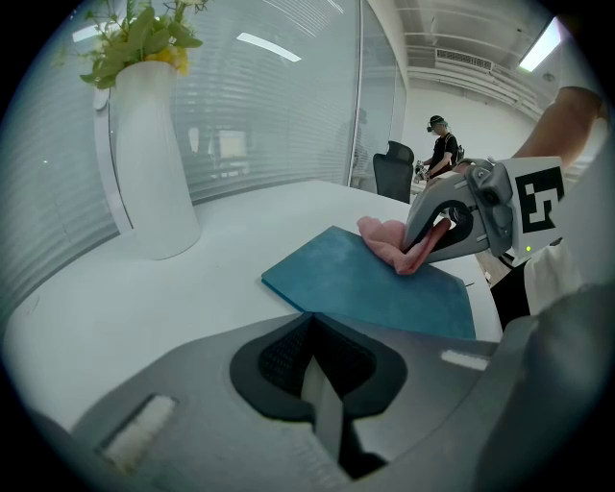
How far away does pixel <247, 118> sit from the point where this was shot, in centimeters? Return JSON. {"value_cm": 33.0}
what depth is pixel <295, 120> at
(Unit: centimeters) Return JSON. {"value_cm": 45.2}
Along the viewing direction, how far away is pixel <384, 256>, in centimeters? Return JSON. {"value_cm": 16.6}
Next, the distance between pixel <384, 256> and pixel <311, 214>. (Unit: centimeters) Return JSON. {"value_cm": 17.8}
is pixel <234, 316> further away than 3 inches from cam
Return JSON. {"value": true}
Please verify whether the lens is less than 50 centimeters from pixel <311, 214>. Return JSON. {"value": true}
